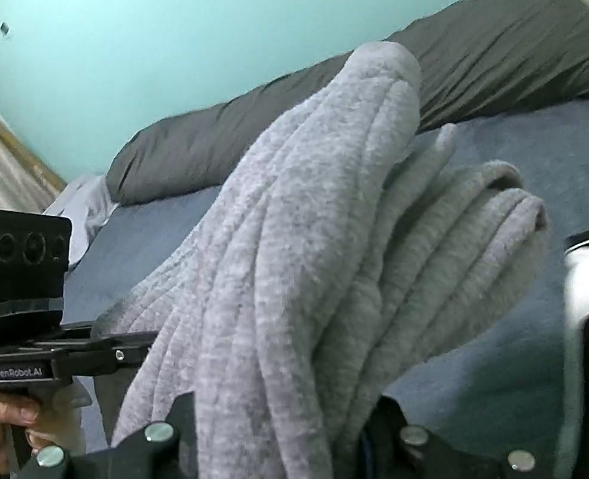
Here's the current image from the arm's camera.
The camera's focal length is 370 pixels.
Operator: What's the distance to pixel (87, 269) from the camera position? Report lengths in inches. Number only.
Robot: 51.0
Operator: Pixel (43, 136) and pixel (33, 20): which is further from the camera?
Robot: pixel (43, 136)
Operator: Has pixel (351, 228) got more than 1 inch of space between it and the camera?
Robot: yep
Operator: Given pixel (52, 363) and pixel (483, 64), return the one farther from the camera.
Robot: pixel (483, 64)
